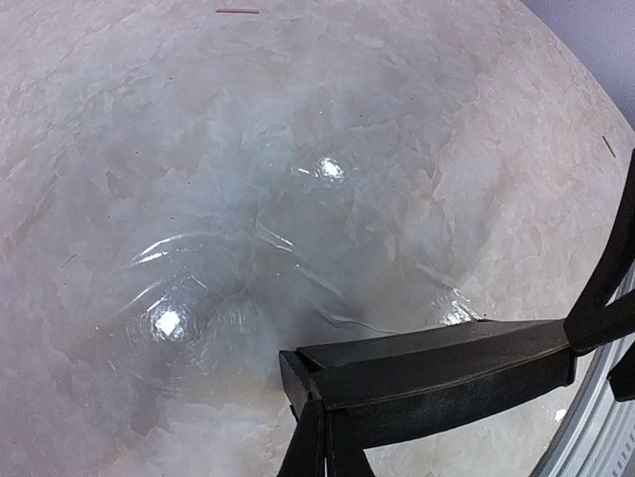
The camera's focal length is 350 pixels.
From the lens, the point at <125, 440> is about 0.152 m away.
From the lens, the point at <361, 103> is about 0.238 m away.
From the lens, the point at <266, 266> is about 0.194 m away.
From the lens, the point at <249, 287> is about 0.189 m away.
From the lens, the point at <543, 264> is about 0.240 m away.
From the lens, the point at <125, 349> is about 0.165 m away.
